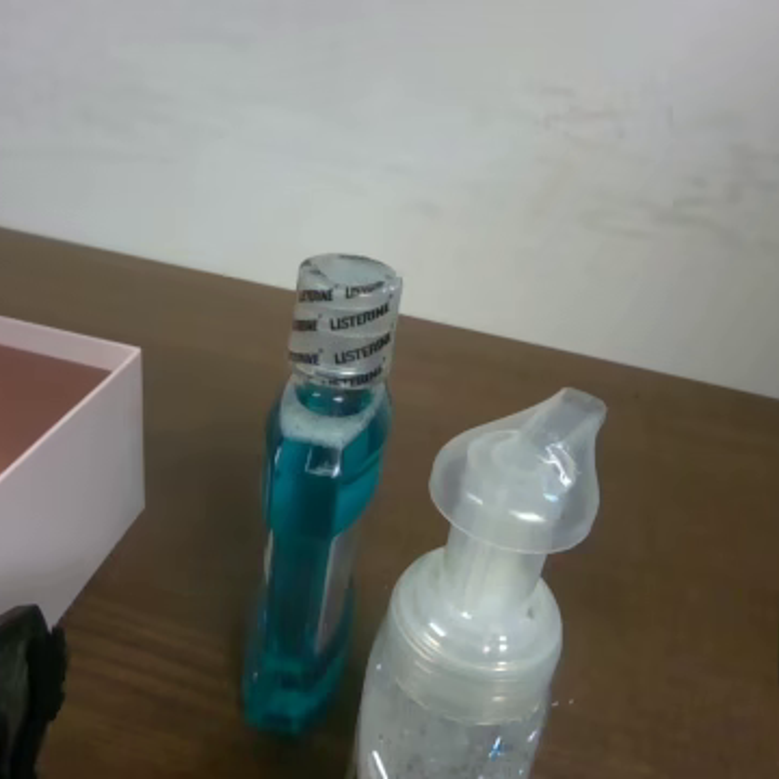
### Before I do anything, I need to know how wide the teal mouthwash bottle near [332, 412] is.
3.2 cm

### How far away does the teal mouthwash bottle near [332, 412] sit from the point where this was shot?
21.0 cm

